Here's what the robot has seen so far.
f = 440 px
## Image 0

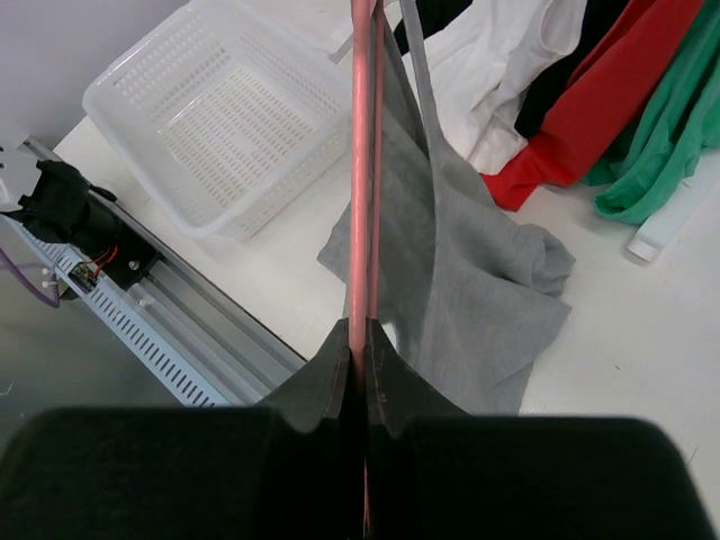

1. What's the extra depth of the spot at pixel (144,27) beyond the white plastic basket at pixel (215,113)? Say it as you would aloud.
Thirteen centimetres
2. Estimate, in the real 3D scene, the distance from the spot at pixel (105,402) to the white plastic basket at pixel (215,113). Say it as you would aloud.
Forty-four centimetres
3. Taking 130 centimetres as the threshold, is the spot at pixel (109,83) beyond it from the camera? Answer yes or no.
No
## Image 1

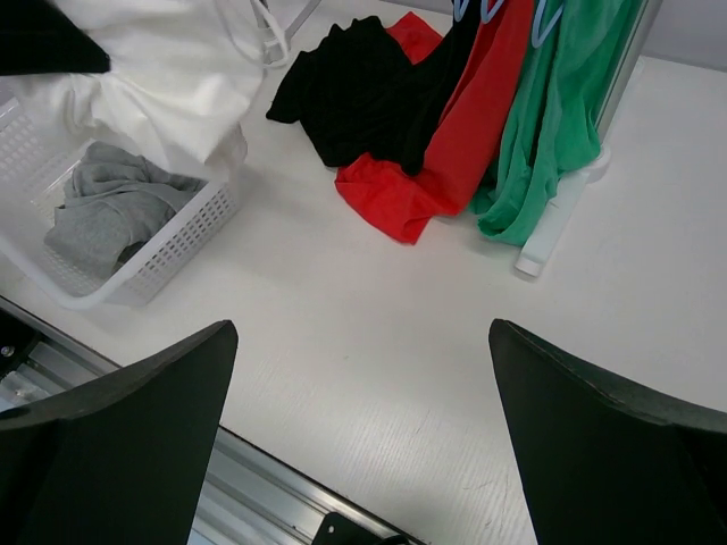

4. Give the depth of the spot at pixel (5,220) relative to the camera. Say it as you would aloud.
Fifty-four centimetres
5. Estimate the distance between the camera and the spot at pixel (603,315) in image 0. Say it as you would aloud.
Forty-five centimetres
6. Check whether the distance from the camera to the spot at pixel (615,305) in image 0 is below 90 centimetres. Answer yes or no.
Yes
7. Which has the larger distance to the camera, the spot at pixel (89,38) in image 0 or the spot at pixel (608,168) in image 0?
The spot at pixel (89,38) in image 0
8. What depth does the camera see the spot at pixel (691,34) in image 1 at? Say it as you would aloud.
Sixty centimetres
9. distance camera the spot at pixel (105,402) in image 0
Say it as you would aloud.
Fifty-four centimetres
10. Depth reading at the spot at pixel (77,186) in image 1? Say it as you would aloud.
Fifty-two centimetres
